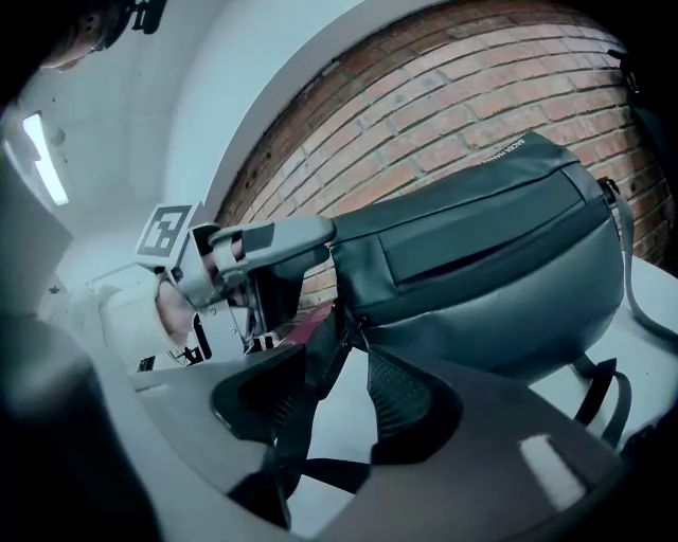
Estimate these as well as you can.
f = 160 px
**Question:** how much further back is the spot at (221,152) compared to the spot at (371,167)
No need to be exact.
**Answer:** 0.07 meters

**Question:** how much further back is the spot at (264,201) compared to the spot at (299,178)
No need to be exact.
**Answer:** 0.12 meters

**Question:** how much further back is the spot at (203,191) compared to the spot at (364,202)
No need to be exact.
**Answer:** 0.18 meters

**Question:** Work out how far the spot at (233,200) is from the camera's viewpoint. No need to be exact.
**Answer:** 0.72 meters

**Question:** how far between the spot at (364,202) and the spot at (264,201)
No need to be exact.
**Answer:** 0.44 meters

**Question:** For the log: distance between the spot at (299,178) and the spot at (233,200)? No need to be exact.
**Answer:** 0.49 meters

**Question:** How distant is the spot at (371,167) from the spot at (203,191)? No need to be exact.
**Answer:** 0.75 meters

